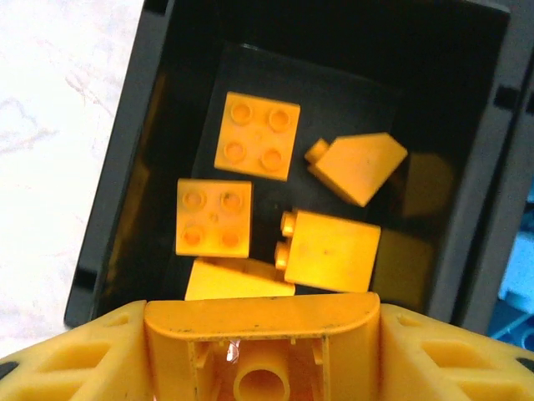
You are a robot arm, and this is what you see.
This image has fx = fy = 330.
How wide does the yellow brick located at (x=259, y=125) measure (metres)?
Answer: about 0.031m
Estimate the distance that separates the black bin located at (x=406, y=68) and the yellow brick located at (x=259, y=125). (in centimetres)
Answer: about 7.6cm
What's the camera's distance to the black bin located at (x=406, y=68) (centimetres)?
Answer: about 15.2cm
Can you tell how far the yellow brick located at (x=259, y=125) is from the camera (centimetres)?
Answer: about 13.8cm
